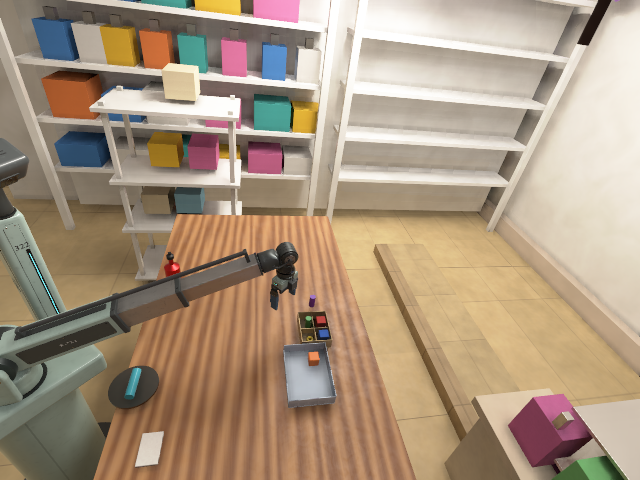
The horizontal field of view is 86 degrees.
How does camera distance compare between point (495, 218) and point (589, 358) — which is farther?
point (495, 218)

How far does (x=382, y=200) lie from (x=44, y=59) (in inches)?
123.02

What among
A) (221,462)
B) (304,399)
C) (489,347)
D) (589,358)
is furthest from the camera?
(589,358)

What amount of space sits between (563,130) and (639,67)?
694 millimetres

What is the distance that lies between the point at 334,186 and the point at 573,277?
7.638 feet

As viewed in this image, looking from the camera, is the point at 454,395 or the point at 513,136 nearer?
the point at 454,395

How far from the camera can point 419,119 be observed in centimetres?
336.7

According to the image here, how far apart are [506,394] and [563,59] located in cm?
290.6

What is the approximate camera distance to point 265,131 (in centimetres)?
288.0

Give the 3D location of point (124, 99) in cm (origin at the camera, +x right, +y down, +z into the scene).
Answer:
(-117.6, -84.5, 204.9)

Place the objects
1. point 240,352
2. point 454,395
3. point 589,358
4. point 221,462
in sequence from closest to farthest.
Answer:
1. point 221,462
2. point 240,352
3. point 454,395
4. point 589,358

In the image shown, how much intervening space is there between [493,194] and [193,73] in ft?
11.693

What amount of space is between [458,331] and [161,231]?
2262 mm

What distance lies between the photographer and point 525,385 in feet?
7.604

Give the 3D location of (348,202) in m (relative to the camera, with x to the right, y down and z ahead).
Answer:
(0.319, -0.420, 3.811)

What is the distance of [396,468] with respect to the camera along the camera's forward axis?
3.382 feet

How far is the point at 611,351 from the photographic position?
2.662 m

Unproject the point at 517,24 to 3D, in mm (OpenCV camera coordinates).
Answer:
(1735, -1893, 2992)

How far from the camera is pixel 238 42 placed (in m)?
2.502

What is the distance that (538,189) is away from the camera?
3.476m

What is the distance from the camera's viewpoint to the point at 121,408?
106.6 centimetres

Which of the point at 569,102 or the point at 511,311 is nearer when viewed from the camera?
the point at 511,311

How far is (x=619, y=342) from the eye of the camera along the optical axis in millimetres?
2630
